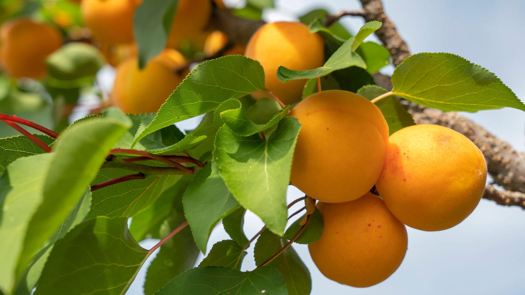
Measure the cluster of apricots located at (362, 163) for me, longest side.
approximately 11.8 centimeters
Grasp planning: width of the cluster of apricots located at (362, 163)?
approximately 7.9 centimeters
How far is the green leaf located at (70, 177) away from the cluster of apricots located at (362, 163)?
approximately 11.8 centimeters
Can you estimate how wide the apricot located at (338, 146) actually is?
approximately 4.8 centimeters
